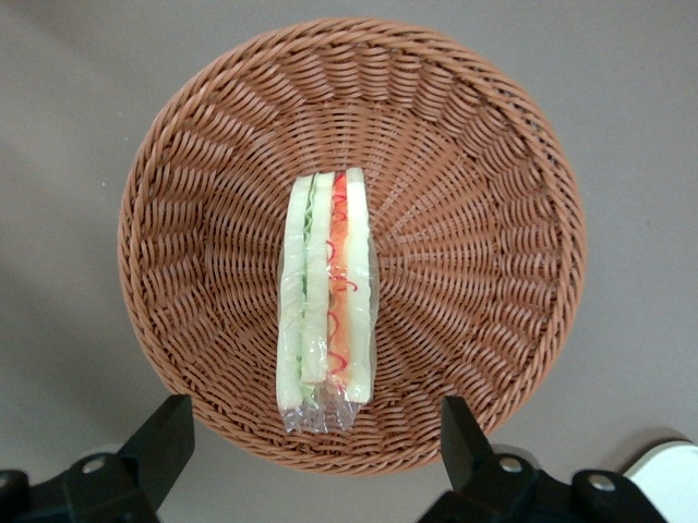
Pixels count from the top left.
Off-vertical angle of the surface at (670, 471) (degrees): 90°
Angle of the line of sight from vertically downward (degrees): 11°
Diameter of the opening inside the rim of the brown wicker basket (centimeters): 27 cm
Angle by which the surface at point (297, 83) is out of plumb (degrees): 29°
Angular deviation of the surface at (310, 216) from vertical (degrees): 44°
